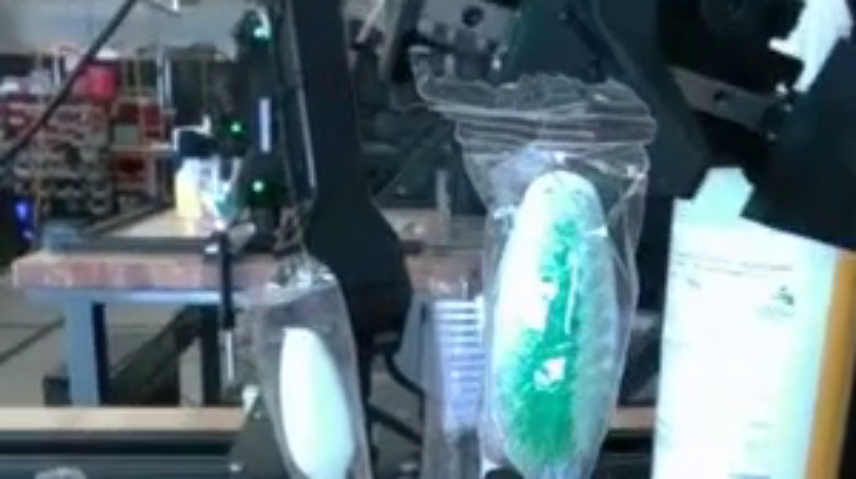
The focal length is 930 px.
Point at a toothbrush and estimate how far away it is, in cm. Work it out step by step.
Location: (554, 320)
Edge pixels: (491, 330), (619, 338)
Size in pixels = sqrt((619 - 491)^2 + (338 - 330)^2) = 128 px
True size ≈ 1.5 cm
Distance from the camera = focal length * true size / size in pixels = 930 * 1.5 / 128 = 10.9 cm
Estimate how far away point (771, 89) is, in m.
0.293
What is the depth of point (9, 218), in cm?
502.3
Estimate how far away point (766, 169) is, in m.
0.289
